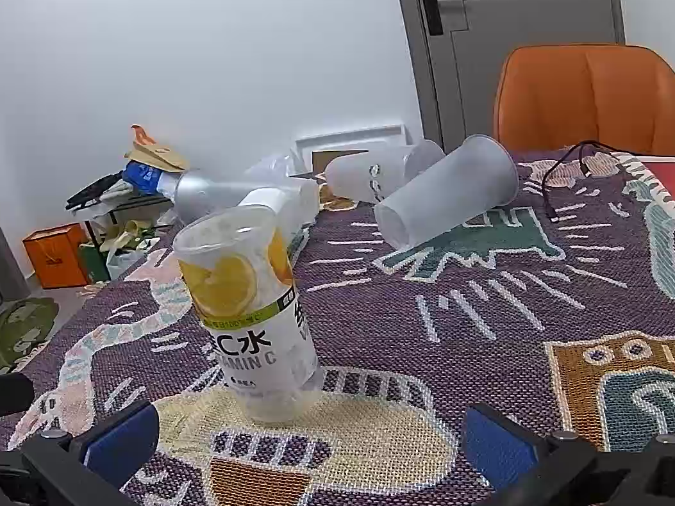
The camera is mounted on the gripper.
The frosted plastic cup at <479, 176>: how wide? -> 65 mm
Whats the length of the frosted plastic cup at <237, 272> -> 135 mm
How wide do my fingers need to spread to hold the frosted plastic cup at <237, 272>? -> 54 mm
